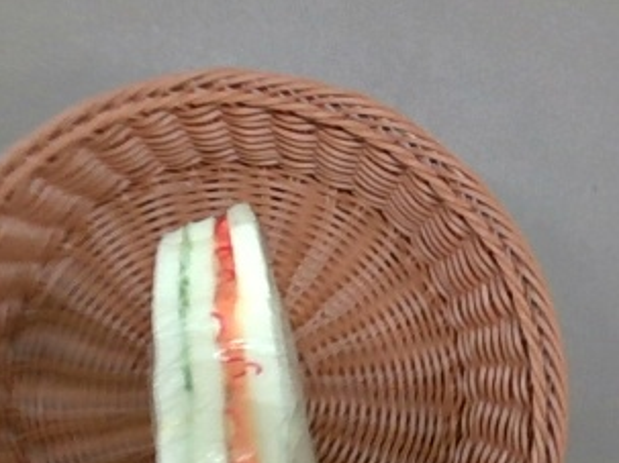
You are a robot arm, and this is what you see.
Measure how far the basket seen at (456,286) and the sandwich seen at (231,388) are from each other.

Approximately 12.8 centimetres.

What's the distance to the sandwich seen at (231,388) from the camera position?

Approximately 29.3 centimetres.

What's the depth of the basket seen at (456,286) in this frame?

Approximately 37.0 centimetres.

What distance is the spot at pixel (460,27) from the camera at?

Approximately 39.4 centimetres.

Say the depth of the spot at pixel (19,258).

Approximately 36.4 centimetres.

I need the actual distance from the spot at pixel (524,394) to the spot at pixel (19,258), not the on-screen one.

Approximately 23.6 centimetres.

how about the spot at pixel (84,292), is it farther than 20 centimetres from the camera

Yes.

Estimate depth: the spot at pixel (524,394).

Approximately 34.5 centimetres.

